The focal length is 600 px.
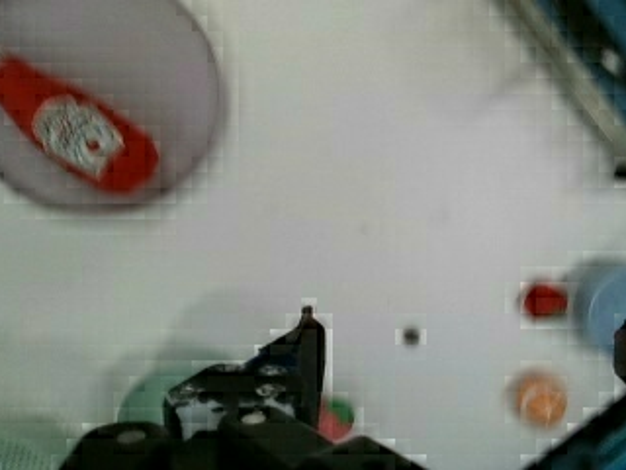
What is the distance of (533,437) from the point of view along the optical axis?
22.02 inches

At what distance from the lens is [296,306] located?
0.559 meters

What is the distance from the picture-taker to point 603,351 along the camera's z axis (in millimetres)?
548

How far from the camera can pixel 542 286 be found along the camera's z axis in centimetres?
55.0

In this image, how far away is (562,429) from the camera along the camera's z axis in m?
0.556

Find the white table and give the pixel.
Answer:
(396, 196)

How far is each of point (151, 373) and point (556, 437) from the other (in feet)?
1.243

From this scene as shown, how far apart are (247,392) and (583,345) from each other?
0.517m

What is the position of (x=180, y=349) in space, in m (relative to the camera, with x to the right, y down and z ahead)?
(-0.120, 0.104, 0.560)

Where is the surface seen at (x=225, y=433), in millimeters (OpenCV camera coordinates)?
(-14, 32, 100)

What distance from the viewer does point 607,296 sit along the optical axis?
0.547 metres

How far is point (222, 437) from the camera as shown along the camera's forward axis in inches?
4.07

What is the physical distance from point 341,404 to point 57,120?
1.119 ft

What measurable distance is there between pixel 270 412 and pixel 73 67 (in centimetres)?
47.7

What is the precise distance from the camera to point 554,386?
0.551 m
